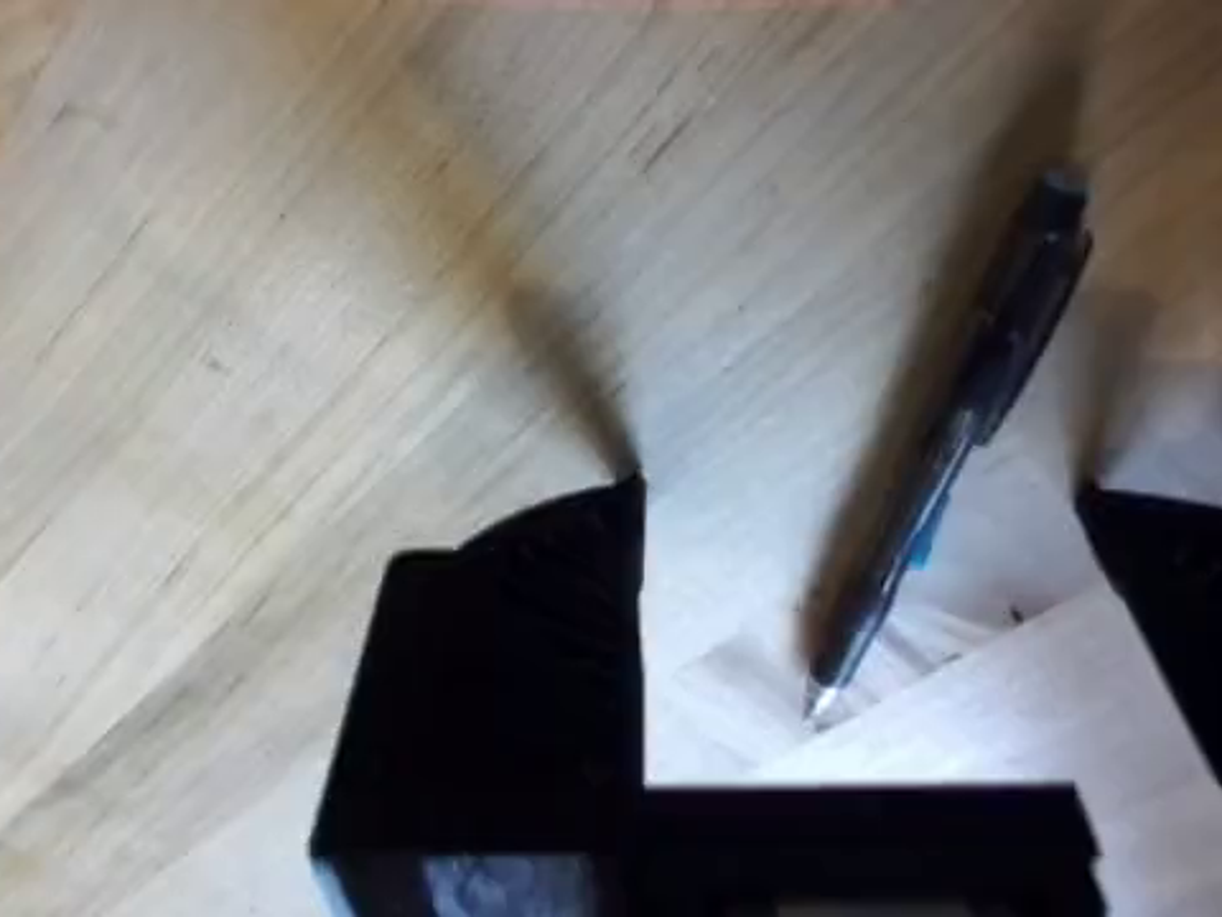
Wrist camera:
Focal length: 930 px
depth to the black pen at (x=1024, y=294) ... 0.174 m
